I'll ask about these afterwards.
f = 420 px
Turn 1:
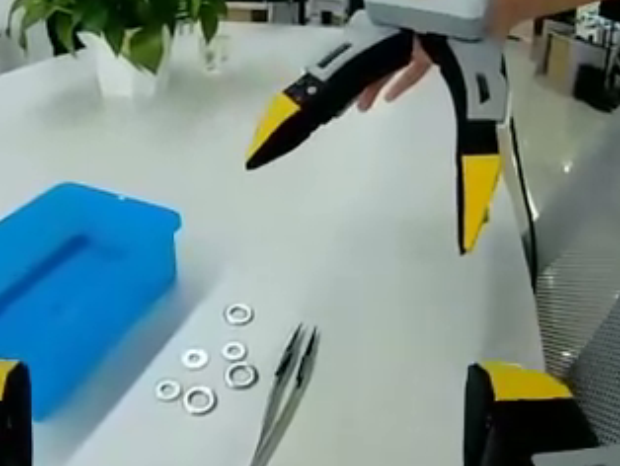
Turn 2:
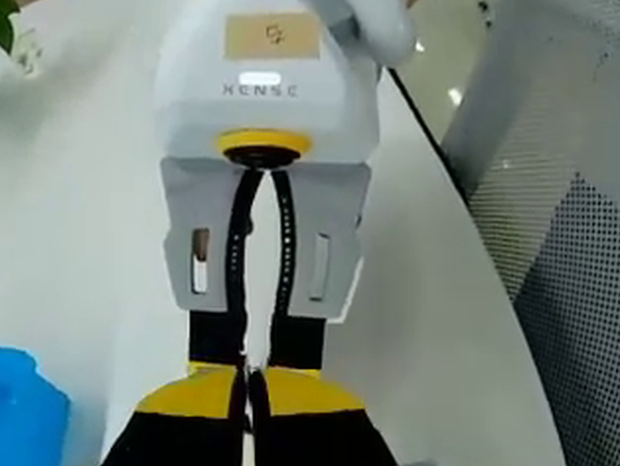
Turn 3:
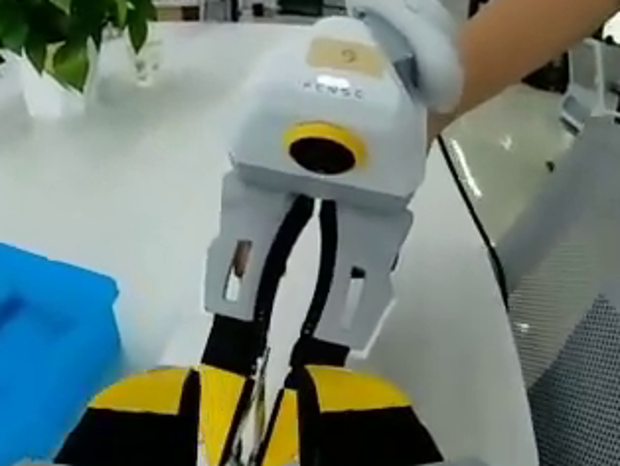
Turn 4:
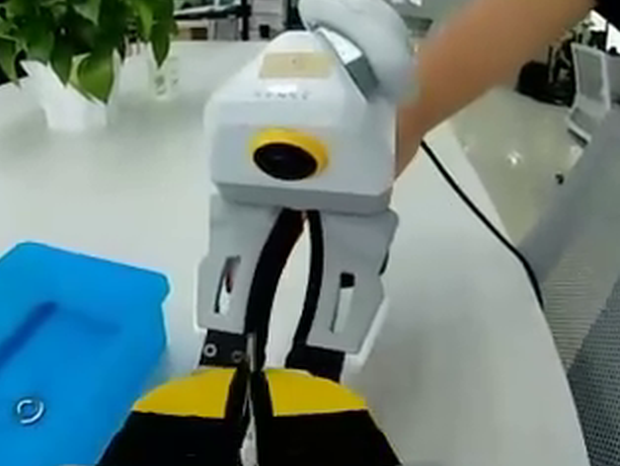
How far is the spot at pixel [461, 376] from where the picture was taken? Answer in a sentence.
It's roughly 24.7 centimetres from the lens.
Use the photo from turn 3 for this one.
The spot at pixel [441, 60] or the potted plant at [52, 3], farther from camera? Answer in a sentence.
The potted plant at [52, 3] is further away.
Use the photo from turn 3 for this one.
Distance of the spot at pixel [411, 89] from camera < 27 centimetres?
yes
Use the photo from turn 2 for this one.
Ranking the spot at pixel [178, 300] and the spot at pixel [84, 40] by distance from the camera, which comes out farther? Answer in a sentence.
The spot at pixel [84, 40] is deeper.
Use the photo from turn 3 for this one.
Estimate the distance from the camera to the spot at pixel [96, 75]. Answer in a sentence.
I'd estimate 58.3 centimetres.
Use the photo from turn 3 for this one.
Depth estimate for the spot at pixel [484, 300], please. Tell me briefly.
Maybe 31.7 centimetres.
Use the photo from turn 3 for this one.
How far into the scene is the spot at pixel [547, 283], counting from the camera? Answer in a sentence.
I'd estimate 31.9 centimetres.
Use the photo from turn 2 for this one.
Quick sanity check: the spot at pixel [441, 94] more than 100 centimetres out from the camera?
yes
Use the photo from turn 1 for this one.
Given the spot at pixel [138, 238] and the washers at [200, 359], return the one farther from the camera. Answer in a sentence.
That's the spot at pixel [138, 238].
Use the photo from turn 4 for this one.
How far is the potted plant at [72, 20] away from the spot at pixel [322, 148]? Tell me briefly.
~50.8 centimetres
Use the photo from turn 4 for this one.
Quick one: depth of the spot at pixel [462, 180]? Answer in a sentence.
It's roughly 50.3 centimetres from the lens.
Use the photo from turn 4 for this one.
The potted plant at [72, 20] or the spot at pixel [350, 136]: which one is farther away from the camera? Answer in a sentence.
The potted plant at [72, 20] is deeper.
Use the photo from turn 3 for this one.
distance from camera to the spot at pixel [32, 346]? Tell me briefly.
Somewhere near 22.7 centimetres.
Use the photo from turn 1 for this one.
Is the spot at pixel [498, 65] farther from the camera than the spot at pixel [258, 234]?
no
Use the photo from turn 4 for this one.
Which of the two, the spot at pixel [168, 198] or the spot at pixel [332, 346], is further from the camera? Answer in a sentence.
It's the spot at pixel [168, 198].
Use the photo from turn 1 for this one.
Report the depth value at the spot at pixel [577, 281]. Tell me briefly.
Roughly 30.9 centimetres from the viewpoint.
